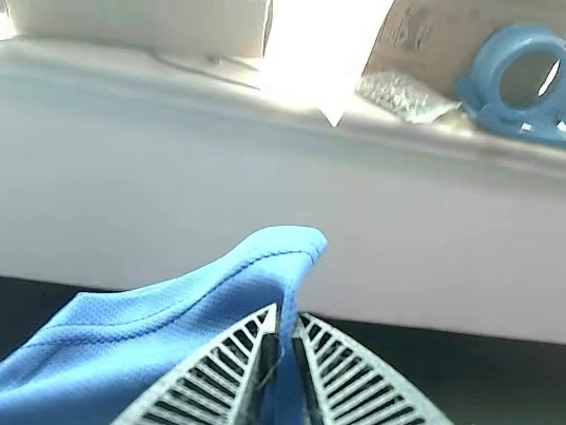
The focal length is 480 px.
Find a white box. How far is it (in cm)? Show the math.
Position in the image: (133, 17)
Edge pixels: (16, 26), (269, 26)
Span in pixels = 269 - 16 = 253 px
Physical span ≈ 19.2 cm
Depth = focal length · physical span / span in pixels = 480 · 19.2 / 253 = 36.4 cm
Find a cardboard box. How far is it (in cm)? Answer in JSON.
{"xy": [469, 27], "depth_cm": 47.0}
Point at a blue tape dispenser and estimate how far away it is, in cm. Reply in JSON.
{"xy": [548, 87], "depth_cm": 49.0}
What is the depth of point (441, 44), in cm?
47.8
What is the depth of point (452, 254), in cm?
52.3
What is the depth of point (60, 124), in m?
0.410
